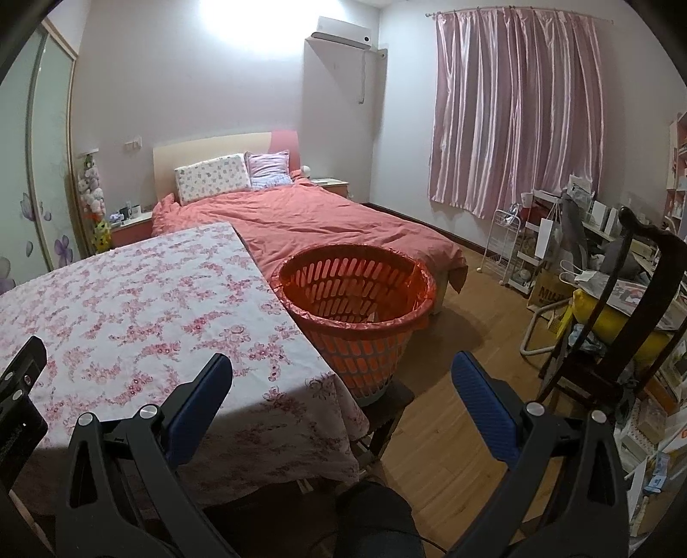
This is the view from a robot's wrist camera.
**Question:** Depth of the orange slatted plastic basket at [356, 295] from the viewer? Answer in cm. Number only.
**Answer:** 59.4

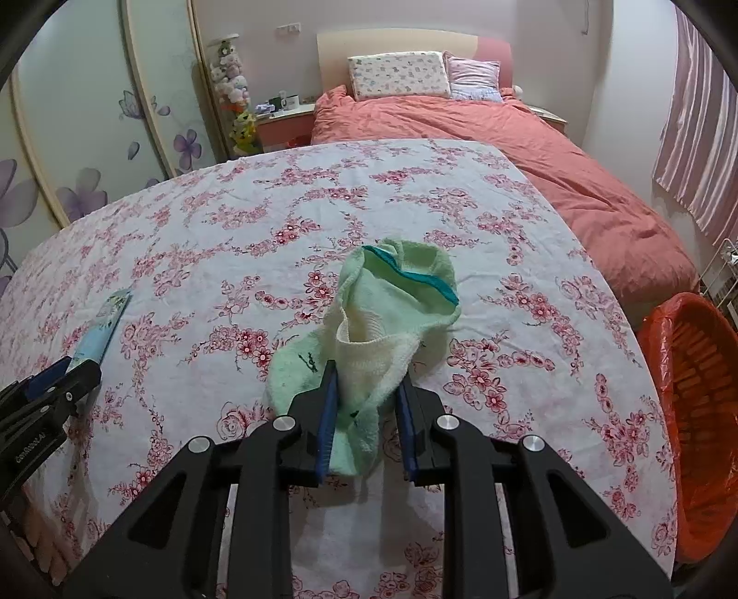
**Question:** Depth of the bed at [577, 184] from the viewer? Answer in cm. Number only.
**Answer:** 76.5

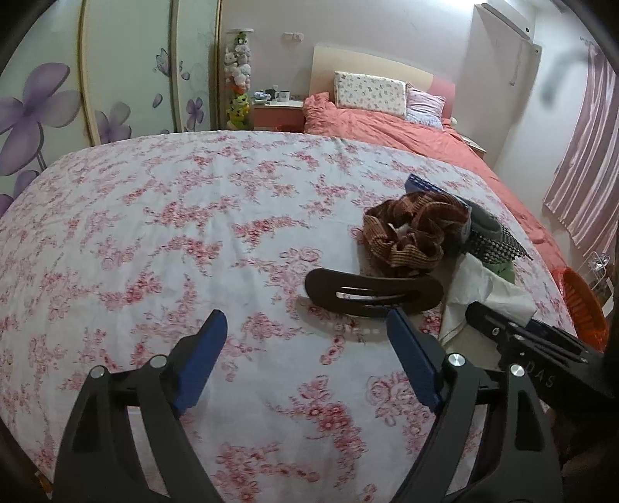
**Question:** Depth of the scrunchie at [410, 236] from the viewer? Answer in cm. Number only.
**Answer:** 16.6

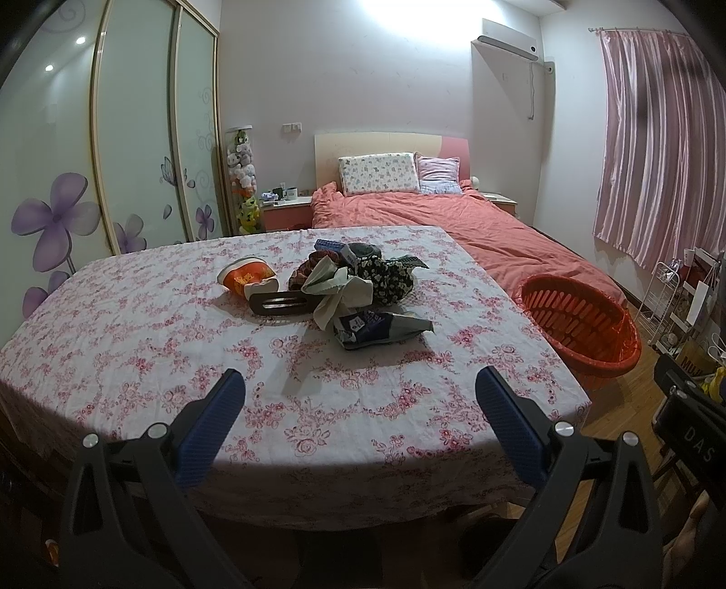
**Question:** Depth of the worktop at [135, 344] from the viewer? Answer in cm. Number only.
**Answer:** 30.0

